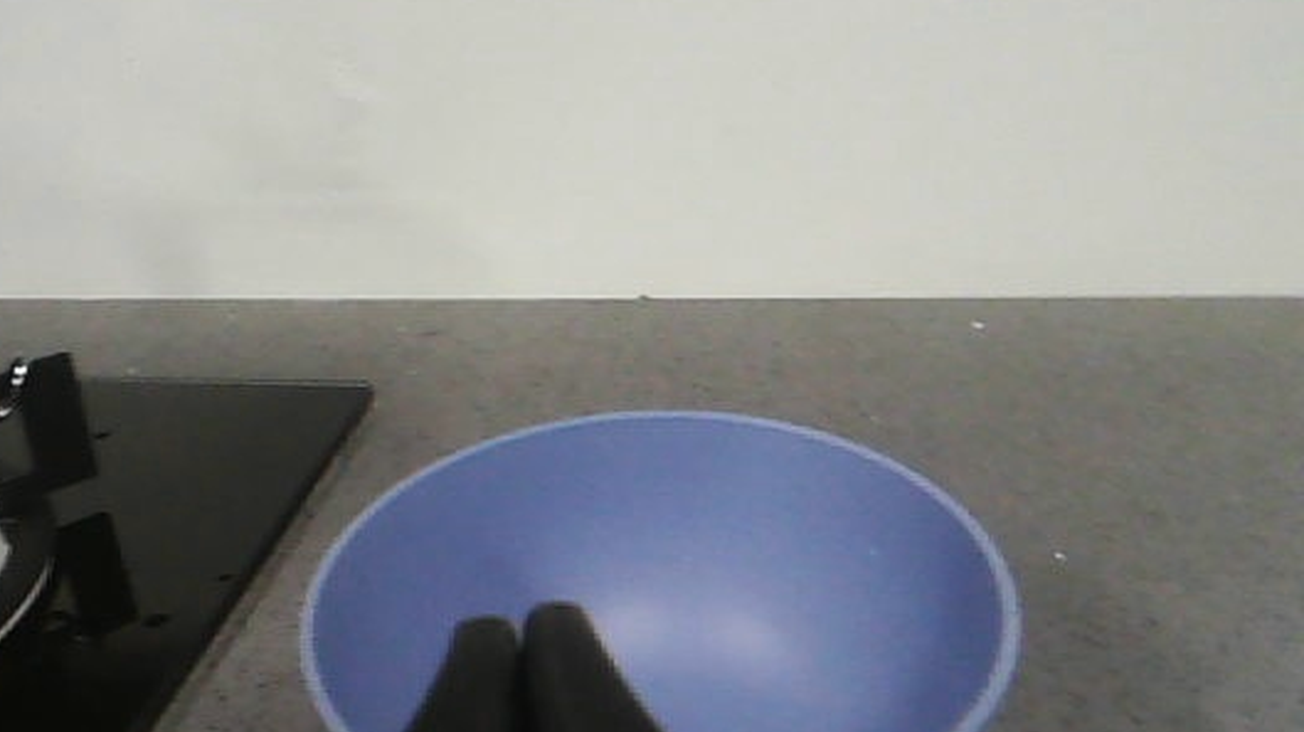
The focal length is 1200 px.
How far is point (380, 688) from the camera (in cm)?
28.9
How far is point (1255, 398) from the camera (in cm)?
45.2
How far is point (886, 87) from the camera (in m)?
0.524
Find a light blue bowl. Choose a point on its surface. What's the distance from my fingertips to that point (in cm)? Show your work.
Where the fingertips would meet: at (531, 699), depth: about 11.7 cm
Light blue bowl: at (797, 600), depth: about 30.8 cm
Forward = object depth - fingertip depth = 30.8 - 11.7 = 19.1 cm
Right of the fingertips: about 6.9 cm
Down from the fingertips: about 2.7 cm
Distance = sqrt(forward^2 + right^2 + down^2) = sqrt(19.1^2 + 6.9^2 + 2.7^2) = 20.5 cm
